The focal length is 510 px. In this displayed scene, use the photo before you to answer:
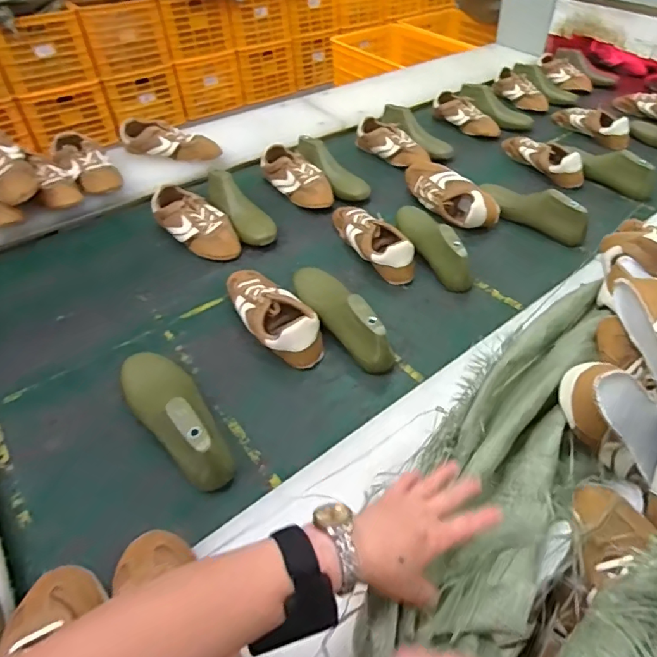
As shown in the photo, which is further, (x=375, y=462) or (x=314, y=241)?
(x=314, y=241)

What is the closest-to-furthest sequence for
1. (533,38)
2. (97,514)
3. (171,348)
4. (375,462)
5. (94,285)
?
(375,462)
(97,514)
(171,348)
(94,285)
(533,38)

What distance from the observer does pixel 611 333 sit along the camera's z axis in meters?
0.698

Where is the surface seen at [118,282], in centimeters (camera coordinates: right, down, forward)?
(-39.4, -9.7, 103.6)

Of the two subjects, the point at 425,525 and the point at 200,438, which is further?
the point at 200,438

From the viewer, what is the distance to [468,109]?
1.454 metres

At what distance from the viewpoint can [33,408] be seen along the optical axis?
2.872 ft

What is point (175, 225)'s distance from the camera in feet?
3.690

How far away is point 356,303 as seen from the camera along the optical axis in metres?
0.854

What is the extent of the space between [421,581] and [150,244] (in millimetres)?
881

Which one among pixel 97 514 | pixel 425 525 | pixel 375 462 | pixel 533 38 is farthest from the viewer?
pixel 533 38

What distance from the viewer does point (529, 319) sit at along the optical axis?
2.608 ft

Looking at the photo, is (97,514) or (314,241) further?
(314,241)

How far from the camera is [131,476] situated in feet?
2.416

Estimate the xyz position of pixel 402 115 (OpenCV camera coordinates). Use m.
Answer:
(0.219, -0.630, 1.413)

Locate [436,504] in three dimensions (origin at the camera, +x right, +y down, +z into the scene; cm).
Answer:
(10.3, 15.9, 48.8)

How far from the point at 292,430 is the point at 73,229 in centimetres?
72.9

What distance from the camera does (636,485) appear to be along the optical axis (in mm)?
648

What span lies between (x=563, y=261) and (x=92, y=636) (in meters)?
0.978

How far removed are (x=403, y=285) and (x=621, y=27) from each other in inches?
54.00

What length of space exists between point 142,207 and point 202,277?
286 mm

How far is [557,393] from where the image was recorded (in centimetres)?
65.0

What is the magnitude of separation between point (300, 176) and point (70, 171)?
510mm
